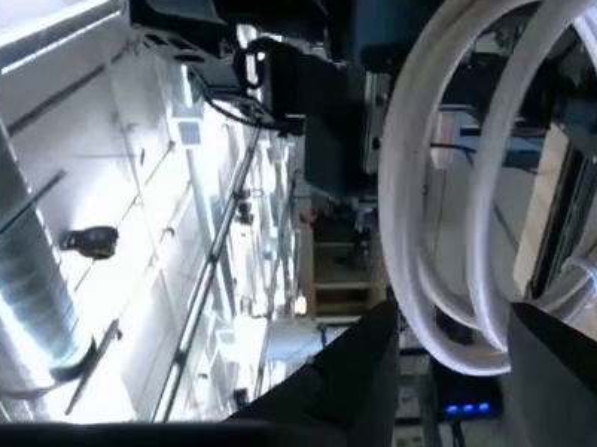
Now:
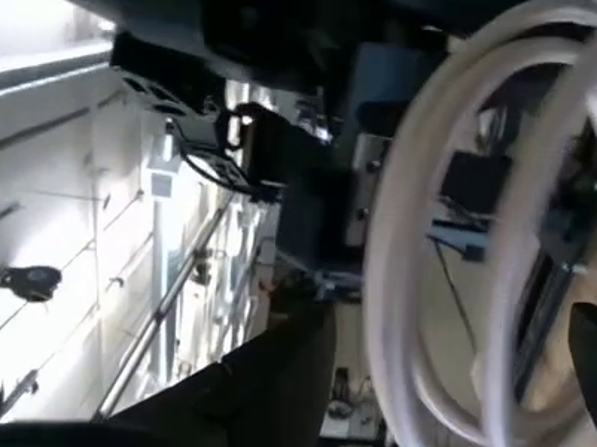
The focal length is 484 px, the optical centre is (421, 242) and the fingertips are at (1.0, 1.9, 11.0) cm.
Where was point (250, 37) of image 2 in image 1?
out of view
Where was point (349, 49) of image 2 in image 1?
out of view
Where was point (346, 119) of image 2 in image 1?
[351, 61]
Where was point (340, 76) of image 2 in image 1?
[342, 20]
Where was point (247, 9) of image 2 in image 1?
out of view
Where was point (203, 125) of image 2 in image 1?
[222, 69]
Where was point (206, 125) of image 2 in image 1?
[225, 68]
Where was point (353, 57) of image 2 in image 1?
[352, 3]
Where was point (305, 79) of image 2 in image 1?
[311, 25]
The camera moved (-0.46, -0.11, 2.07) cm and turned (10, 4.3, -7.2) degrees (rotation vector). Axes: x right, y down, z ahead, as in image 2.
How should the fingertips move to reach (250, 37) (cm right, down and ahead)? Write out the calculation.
In image 1: out of view, so can't triangulate
Estimated depth ~ 17.2 cm
Right of the camera = (x - centre x) * depth / focal length = (250 - 421) * 17.2 / 484 = -6.1 cm
Down from the camera = (y - centre y) * depth / focal length = (37 - 242) * 17.2 / 484 = -7.3 cm
Offset = (right, down, depth) - fingertips = (-6.1, -7.3, 17.2) - (1.0, 1.9, 11.0) = (-7.1, -9.2, 6.2) cm
Would closing now pinch that exact spot? no
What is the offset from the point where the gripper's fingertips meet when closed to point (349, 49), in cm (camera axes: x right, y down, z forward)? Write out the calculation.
In image 1: out of view, so can't triangulate
Estimated depth ~ 17.9 cm
Right of the camera = (x - centre x) * depth / focal length = (349 - 421) * 17.9 / 484 = -2.7 cm
Down from the camera = (y - centre y) * depth / focal length = (49 - 242) * 17.9 / 484 = -7.1 cm
Offset = (right, down, depth) - fingertips = (-2.7, -7.1, 17.9) - (1.0, 1.9, 11.0) = (-3.7, -9.0, 6.9) cm
Would closing now pinch that exact spot? no
